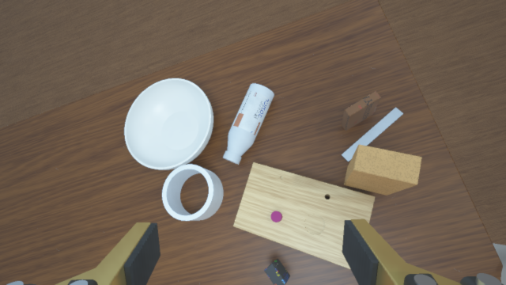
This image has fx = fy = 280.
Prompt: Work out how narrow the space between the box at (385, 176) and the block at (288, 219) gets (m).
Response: ~0.008 m

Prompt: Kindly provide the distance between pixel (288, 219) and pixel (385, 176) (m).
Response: ~0.172 m

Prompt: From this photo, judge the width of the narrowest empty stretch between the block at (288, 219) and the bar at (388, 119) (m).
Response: ~0.046 m

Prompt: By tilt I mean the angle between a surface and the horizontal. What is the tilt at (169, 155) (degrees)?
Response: ~28°

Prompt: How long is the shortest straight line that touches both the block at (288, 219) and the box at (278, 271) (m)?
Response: ~0.027 m

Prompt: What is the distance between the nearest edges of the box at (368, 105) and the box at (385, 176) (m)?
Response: ~0.061 m

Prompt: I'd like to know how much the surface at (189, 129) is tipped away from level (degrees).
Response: ~0°

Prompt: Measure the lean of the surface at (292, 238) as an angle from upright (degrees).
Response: ~90°

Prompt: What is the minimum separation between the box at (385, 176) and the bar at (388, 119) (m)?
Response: ~0.008 m

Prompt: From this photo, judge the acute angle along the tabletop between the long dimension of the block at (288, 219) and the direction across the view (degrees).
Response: ~18°

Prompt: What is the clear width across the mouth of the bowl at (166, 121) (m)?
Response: ~0.164 m

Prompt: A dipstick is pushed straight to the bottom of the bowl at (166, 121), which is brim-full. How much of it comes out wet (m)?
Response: ~0.049 m

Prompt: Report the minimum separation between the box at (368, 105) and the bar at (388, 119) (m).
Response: ~0.016 m

